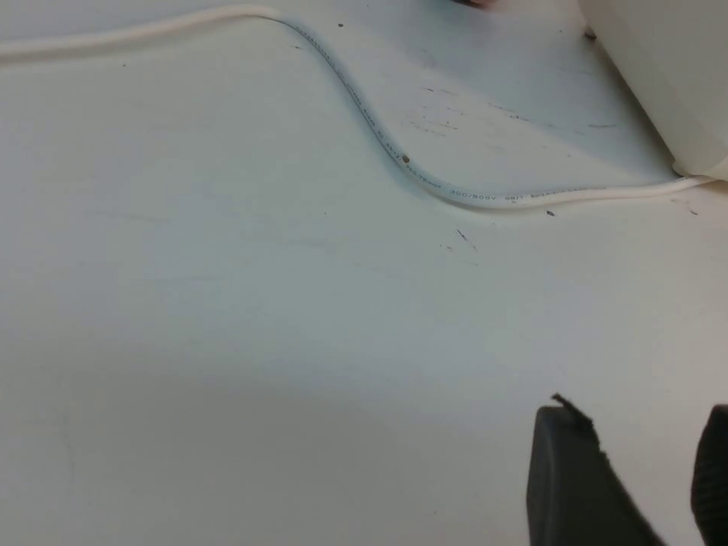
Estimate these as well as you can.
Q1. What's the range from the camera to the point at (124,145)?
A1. 26.7 cm.

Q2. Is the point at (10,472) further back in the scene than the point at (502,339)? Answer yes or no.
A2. No.

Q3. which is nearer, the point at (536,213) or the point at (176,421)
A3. The point at (176,421).

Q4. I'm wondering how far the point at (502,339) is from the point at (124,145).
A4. 16.5 cm.

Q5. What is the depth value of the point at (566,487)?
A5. 8.4 cm.

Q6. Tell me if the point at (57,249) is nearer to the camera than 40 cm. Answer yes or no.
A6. Yes.

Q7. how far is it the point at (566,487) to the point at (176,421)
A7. 14.0 cm.

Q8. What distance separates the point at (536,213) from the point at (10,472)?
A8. 25.1 cm.

